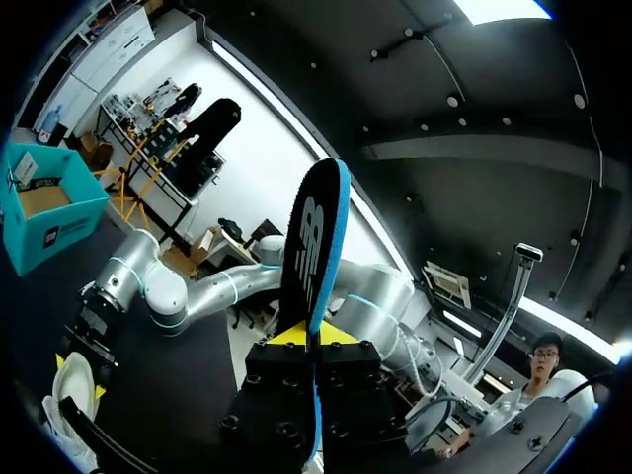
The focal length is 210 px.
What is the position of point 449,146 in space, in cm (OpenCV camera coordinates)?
(138.1, -97.6, 164.0)

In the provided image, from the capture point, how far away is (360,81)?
2.113m

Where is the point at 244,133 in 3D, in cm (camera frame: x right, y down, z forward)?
(-103.7, -160.4, 267.1)

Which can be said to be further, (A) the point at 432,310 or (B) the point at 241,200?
(A) the point at 432,310

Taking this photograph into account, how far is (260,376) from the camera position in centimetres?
7.1

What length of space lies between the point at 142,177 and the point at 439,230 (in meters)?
5.004

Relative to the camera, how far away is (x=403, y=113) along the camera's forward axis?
2.076 meters

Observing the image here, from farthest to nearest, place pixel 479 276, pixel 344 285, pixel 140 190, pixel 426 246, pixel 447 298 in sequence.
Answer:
pixel 426 246 → pixel 447 298 → pixel 479 276 → pixel 140 190 → pixel 344 285

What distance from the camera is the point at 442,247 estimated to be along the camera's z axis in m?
3.553

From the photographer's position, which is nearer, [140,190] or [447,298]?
[140,190]

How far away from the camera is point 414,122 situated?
2048mm

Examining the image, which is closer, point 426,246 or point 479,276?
point 479,276

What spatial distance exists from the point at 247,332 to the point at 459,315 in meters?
4.585

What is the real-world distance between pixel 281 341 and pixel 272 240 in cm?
56.5

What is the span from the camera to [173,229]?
249.7 cm

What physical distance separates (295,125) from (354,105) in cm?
94.0

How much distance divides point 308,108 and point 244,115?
966 mm

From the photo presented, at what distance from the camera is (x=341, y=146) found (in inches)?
116.17

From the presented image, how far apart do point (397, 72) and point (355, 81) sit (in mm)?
732

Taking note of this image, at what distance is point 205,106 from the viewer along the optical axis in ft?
7.549

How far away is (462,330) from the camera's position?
4280 mm

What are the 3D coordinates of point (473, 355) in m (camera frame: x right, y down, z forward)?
(4.529, 3.214, 3.987)

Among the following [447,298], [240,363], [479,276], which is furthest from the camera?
[447,298]
